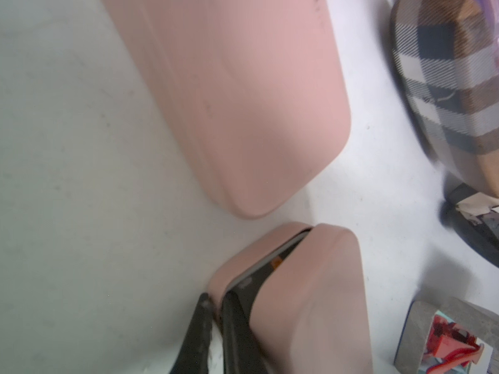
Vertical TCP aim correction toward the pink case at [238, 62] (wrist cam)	up
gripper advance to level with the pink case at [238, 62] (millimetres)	17
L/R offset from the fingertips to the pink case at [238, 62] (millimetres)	right 6
